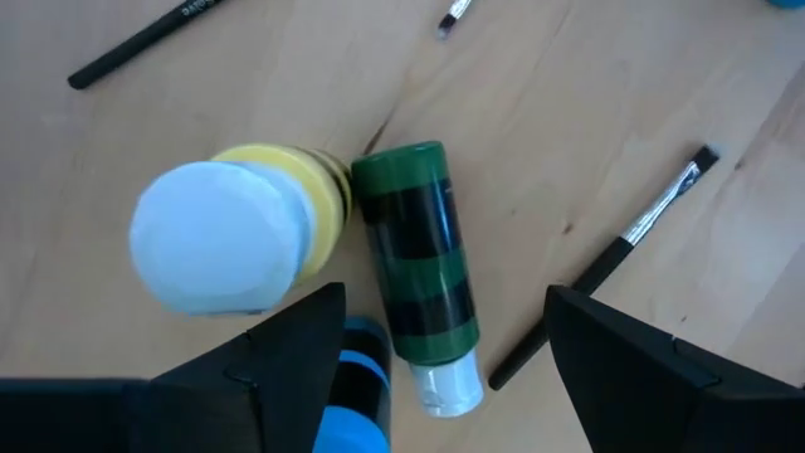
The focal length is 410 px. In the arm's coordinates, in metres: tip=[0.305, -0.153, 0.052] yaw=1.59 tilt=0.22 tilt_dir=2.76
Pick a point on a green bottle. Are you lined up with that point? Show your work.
Green bottle: pixel (418, 257)
Where the gripper would land: (429, 275)
Offset right in the picture ≈ -0.004 m
Offset up in the picture ≈ 0.006 m
Picture right, in the arm's axes = (cos(yaw), sin(yaw)) = (cos(1.59), sin(1.59)) = (-0.019, 1.000)
Picture up, in the arm's axes = (-sin(yaw), cos(yaw)) = (-1.000, -0.019)
Move = offset right × picture right + offset up × picture up = -0.004 × (-0.019, 1.000) + 0.006 × (-1.000, -0.019) = (-0.006, -0.004) m
New position = tip + move = (0.305, -0.153) + (-0.006, -0.004) = (0.299, -0.157) m
Distance to move = √((-0.006)² + (-0.004)²) = 0.007 m
Lined up (within 0.02 m)? 0.007 < 0.02, so yes
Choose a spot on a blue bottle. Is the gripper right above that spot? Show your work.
Blue bottle: pixel (354, 403)
Where the gripper would land: (429, 275)
Offset right in the picture ≈ -0.025 m
Offset up in the picture ≈ -0.030 m
Picture right, in the arm's axes = (cos(yaw), sin(yaw)) = (cos(1.59), sin(1.59)) = (-0.019, 1.000)
Picture up, in the arm's axes = (-sin(yaw), cos(yaw)) = (-1.000, -0.019)
Move = offset right × picture right + offset up × picture up = -0.025 × (-0.019, 1.000) + (-0.030) × (-1.000, -0.019) = (0.030, -0.024) m
New position = tip + move = (0.305, -0.153) + (0.030, -0.024) = (0.335, -0.177) m
Distance to move = √(0.030² + (-0.024)²) = 0.038 m
Lined up (within 0.02 m)? 0.038 ≥ 0.02, so no
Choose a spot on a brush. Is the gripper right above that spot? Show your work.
Brush: pixel (604, 266)
Where the gripper would land: (429, 275)
Offset right in the picture ≈ 0.076 m
Offset up in the picture ≈ -0.004 m
Picture right, in the arm's axes = (cos(yaw), sin(yaw)) = (cos(1.59), sin(1.59)) = (-0.019, 1.000)
Picture up, in the arm's axes = (-sin(yaw), cos(yaw)) = (-1.000, -0.019)
Move = offset right × picture right + offset up × picture up = 0.076 × (-0.019, 1.000) + (-0.004) × (-1.000, -0.019) = (0.003, 0.076) m
New position = tip + move = (0.305, -0.153) + (0.003, 0.076) = (0.308, -0.077) m
Distance to move = √(0.003² + 0.076²) = 0.076 m
Lined up (within 0.02 m)? 0.076 ≥ 0.02, so no
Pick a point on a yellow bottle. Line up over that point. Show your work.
Yellow bottle: pixel (245, 227)
Where the gripper would land: (429, 275)
Offset right in the picture ≈ -0.040 m
Offset up in the picture ≈ 0.026 m
Picture right, in the arm's axes = (cos(yaw), sin(yaw)) = (cos(1.59), sin(1.59)) = (-0.019, 1.000)
Picture up, in the arm's axes = (-sin(yaw), cos(yaw)) = (-1.000, -0.019)
Move = offset right × picture right + offset up × picture up = -0.040 × (-0.019, 1.000) + 0.026 × (-1.000, -0.019) = (-0.025, -0.040) m
New position = tip + move = (0.305, -0.153) + (-0.025, -0.040) = (0.280, -0.193) m
Distance to move = √((-0.025)² + (-0.040)²) = 0.047 m
Lined up before the move (within 0.02 m)? 0.047 ≥ 0.02, so no
